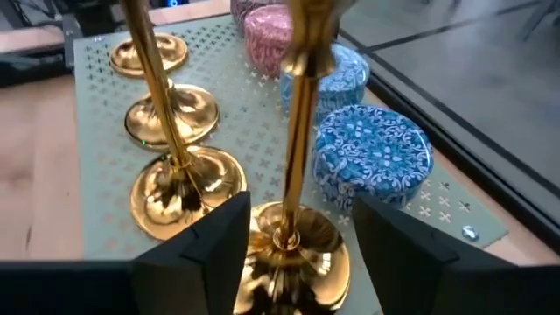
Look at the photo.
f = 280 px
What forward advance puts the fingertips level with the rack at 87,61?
16.8 centimeters
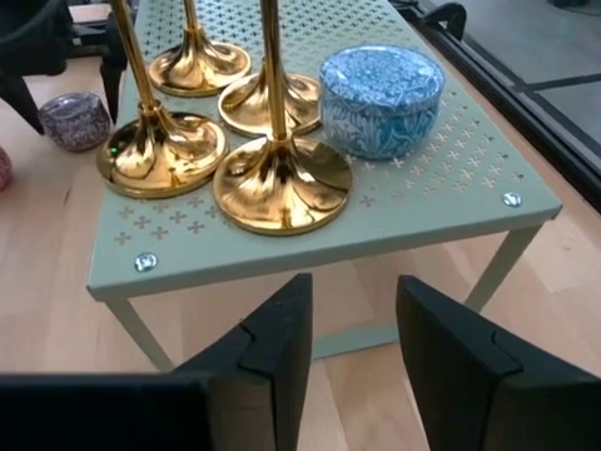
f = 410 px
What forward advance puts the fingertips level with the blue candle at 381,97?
10.0 centimeters
